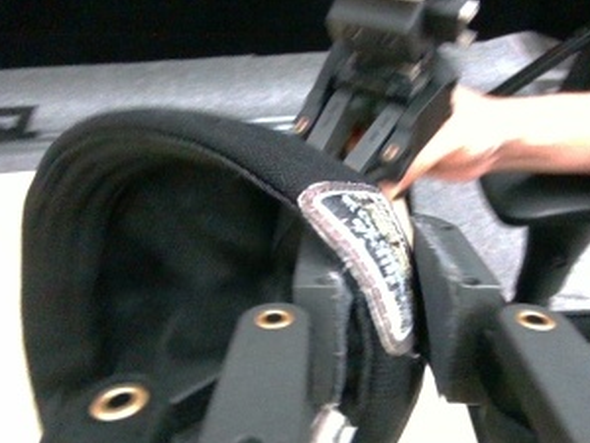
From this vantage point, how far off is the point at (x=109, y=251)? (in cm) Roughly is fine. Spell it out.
Nineteen centimetres.

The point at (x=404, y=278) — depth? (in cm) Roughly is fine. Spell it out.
Nine centimetres.

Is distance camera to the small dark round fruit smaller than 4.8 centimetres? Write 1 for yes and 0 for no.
Not found.

